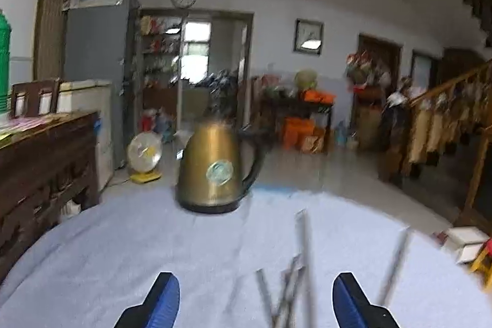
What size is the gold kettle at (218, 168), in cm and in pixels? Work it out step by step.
True size ≈ 20.3 cm
Edge pixels: (201, 212), (234, 129)
Size in the image = √((234 − 201)² + (212 − 129)²) = 89 px
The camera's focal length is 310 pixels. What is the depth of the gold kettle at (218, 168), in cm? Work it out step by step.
Distance = focal length × true size / size in the image = 310 × 20.3 / 89 = 70.7 cm
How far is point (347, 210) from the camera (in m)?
0.78
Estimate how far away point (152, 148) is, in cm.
259.4
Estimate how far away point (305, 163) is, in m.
3.77
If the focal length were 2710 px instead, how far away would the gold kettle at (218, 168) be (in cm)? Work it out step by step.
Distance = focal length × true size / size in the image = 2710 × 20.3 / 89 = 618.1 cm
